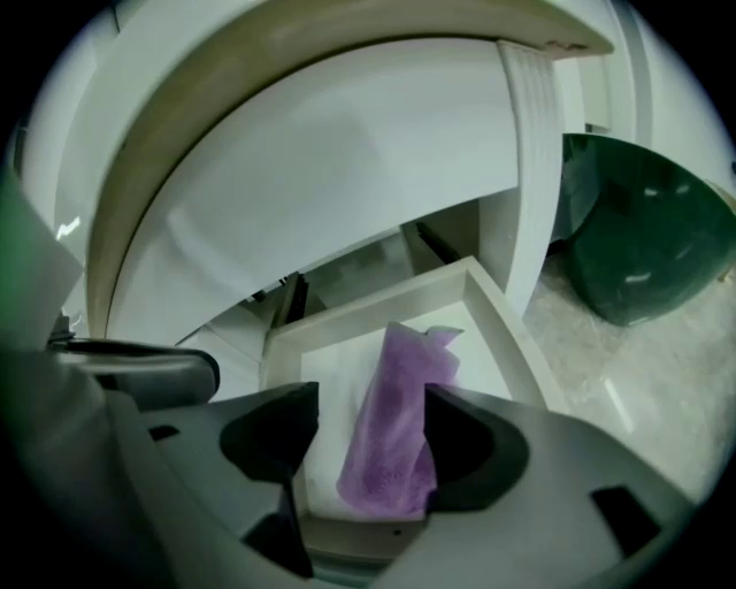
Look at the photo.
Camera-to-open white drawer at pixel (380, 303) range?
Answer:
6.9 in.
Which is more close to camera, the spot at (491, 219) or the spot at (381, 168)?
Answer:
The spot at (381, 168).
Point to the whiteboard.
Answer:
This photo doesn't show any whiteboard.
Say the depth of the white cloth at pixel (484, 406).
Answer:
This image doesn't seem to have a white cloth in it.
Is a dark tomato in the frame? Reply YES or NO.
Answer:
NO.
